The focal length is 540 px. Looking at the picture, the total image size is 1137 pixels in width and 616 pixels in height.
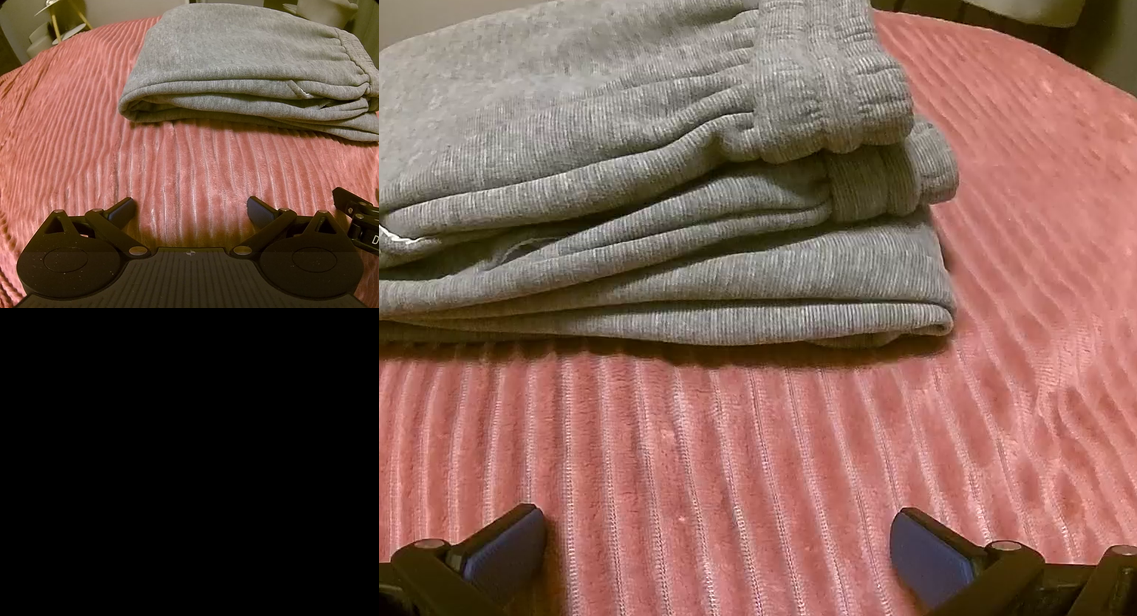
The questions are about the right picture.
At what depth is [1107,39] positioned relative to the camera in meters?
1.166

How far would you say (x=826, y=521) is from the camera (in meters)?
0.141

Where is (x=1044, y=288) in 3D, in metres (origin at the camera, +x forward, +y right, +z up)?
(0.208, 0.118, 0.011)

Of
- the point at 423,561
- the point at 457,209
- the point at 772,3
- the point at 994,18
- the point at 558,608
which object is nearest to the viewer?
the point at 423,561

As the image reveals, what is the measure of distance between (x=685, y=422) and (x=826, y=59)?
11.9cm

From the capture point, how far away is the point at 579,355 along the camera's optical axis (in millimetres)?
174

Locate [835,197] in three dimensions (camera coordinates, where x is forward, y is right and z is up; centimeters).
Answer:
(17.2, 2.4, 3.5)

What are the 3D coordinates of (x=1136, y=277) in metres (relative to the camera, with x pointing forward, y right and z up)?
(0.220, 0.180, 0.022)

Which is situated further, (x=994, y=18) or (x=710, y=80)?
(x=994, y=18)

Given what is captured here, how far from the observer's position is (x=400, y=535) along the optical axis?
12.7cm

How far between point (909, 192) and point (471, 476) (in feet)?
0.533

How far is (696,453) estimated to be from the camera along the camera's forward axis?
0.153 m

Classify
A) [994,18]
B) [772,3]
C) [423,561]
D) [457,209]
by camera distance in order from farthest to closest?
[994,18], [772,3], [457,209], [423,561]

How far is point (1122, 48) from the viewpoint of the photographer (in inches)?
43.83

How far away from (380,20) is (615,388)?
2202 mm

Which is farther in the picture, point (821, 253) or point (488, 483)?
point (821, 253)

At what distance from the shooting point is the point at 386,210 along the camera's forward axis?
0.492 feet

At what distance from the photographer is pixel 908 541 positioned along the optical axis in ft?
0.385

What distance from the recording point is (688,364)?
0.175 metres

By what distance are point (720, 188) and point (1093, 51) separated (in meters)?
1.609

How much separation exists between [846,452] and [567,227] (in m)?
0.107

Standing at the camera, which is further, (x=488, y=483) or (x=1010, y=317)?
(x=1010, y=317)

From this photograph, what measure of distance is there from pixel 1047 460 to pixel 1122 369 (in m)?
0.061
